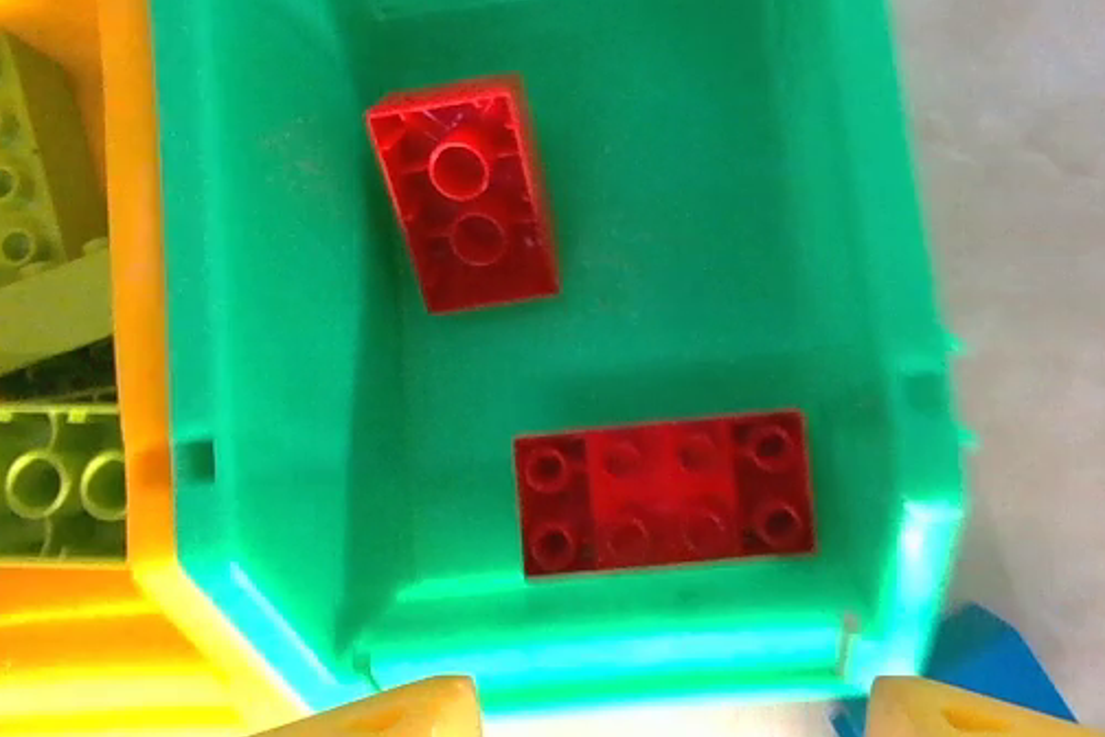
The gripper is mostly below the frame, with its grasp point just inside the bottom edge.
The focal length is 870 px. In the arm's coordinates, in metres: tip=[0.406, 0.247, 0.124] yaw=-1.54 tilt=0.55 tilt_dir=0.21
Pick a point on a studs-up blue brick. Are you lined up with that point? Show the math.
Studs-up blue brick: at (983, 659)
Going straight down, the gripper lands at: (711, 617)
Offset right in the image ~ 0.053 m
Offset up in the image ~ -0.010 m
Image right, in the arm's axes = (cos(yaw), sin(yaw)) = (cos(-1.54), sin(-1.54)) = (0.031, -1.000)
Image up, in the arm's axes = (-sin(yaw), cos(yaw)) = (1.000, 0.031)
Move = offset right * image right + offset up * image up = 0.053 * (0.031, -1.000) + (-0.010) * (1.000, 0.031) = (-0.008, -0.053) m
New position = tip + move = (0.406, 0.247) + (-0.008, -0.053) = (0.398, 0.194) m
Distance to move = sqrt((-0.008)**2 + (-0.053)**2) = 0.054 m
Lined up (within 0.02 m)? 0.054 >= 0.02, so no
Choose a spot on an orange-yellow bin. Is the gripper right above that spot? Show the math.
Orange-yellow bin: at (86, 654)
Going straight down, the gripper lands at: (711, 617)
Offset right in the image ~ -0.129 m
Offset up in the image ~ -0.010 m
Image right, in the arm's axes = (cos(yaw), sin(yaw)) = (cos(-1.54), sin(-1.54)) = (0.031, -1.000)
Image up, in the arm's axes = (-sin(yaw), cos(yaw)) = (1.000, 0.031)
Move = offset right * image right + offset up * image up = -0.129 * (0.031, -1.000) + (-0.010) * (1.000, 0.031) = (-0.014, 0.129) m
New position = tip + move = (0.406, 0.247) + (-0.014, 0.129) = (0.392, 0.376) m
Distance to move = sqrt((-0.014)**2 + 0.129**2) = 0.130 m
Lined up (within 0.02 m)? 0.130 >= 0.02, so no
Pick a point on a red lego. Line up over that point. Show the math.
Red lego: at (457, 154)
Going straight down, the gripper lands at: (711, 617)
Offset right in the image ~ -0.057 m
Offset up in the image ~ 0.098 m
Image right, in the arm's axes = (cos(yaw), sin(yaw)) = (cos(-1.54), sin(-1.54)) = (0.031, -1.000)
Image up, in the arm's axes = (-sin(yaw), cos(yaw)) = (1.000, 0.031)
Move = offset right * image right + offset up * image up = -0.057 * (0.031, -1.000) + 0.098 * (1.000, 0.031) = (0.096, 0.060) m
New position = tip + move = (0.406, 0.247) + (0.096, 0.060) = (0.502, 0.307) m
Distance to move = sqrt(0.096**2 + 0.060**2) = 0.113 m
Already lined up (within 0.02 m)? 0.113 >= 0.02, so no
